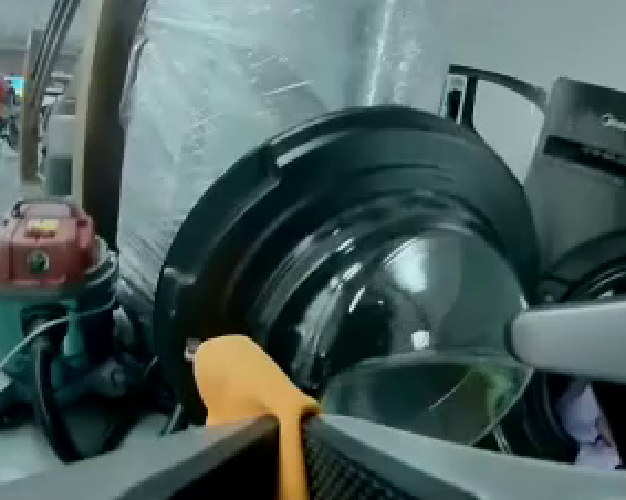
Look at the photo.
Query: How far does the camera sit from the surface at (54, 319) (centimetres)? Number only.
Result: 51
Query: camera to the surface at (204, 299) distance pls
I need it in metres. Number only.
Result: 0.29
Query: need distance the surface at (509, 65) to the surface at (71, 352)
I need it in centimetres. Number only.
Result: 193
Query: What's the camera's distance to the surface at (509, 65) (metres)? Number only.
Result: 1.32
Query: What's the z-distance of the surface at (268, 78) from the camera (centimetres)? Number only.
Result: 50
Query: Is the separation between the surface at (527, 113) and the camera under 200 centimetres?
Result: Yes
